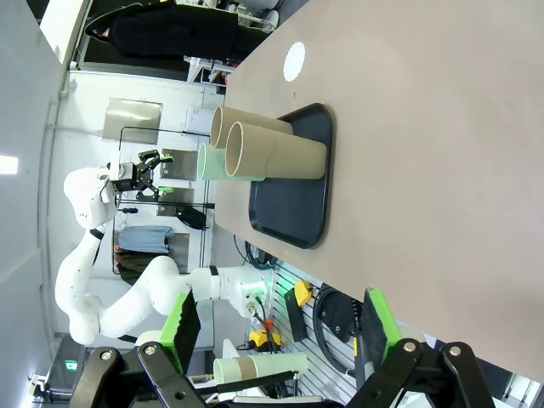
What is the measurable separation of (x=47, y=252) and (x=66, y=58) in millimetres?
2761

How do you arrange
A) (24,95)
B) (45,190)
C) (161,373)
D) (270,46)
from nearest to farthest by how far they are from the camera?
(161,373), (270,46), (24,95), (45,190)

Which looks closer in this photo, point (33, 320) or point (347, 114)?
point (347, 114)

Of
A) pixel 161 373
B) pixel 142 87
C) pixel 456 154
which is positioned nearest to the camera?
pixel 161 373

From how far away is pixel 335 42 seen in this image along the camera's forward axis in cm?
50.0

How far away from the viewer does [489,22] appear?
230 millimetres

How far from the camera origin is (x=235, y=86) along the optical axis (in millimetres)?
1045

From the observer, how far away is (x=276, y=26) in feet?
8.98

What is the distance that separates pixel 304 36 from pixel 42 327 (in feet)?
15.24

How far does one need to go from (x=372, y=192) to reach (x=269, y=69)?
0.53m

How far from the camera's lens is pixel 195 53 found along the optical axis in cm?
221.6

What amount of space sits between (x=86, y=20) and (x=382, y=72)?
4.83 meters

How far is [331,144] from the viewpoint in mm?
504

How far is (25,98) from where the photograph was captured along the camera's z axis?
2.35m

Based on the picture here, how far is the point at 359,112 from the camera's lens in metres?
0.44

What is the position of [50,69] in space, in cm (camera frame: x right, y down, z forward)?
(-279.0, -177.7, 281.2)

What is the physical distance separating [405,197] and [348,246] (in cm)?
13.0

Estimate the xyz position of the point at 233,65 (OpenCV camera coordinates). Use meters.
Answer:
(-0.433, -1.547, 2.998)

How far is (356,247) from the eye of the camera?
1.442ft

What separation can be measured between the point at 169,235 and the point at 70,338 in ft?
7.67

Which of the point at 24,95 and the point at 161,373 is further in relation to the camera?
the point at 24,95

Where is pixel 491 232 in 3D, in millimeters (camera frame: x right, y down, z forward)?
(214, 20, 249)
